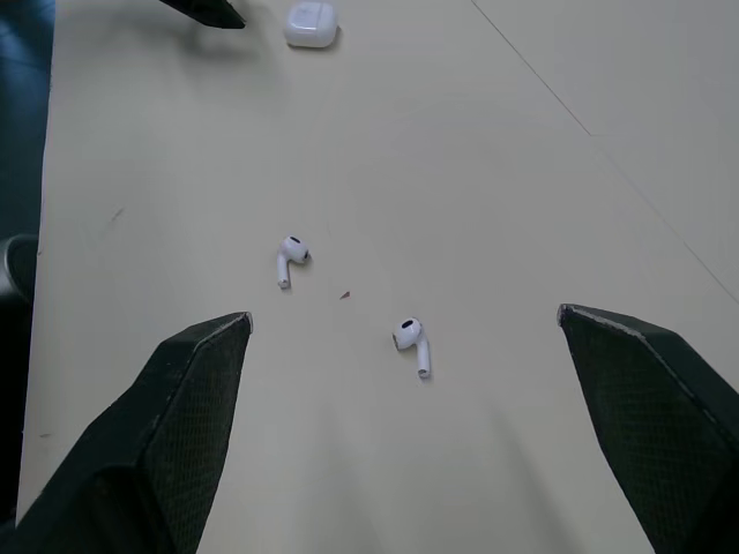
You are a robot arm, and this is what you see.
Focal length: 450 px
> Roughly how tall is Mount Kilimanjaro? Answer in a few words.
About 5,895 metres
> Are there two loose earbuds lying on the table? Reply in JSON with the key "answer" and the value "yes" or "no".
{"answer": "yes"}
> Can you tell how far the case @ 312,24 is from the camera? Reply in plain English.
In camera coordinates, the case @ 312,24 has a depth of 0.347 meters.
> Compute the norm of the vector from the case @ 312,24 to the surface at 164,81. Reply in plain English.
As the crow flies, the case @ 312,24 to the surface at 164,81 is 0.120 meters.
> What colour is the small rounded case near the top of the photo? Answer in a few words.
White
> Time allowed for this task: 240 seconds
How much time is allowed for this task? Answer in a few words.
240 seconds
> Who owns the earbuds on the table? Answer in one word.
Unknown
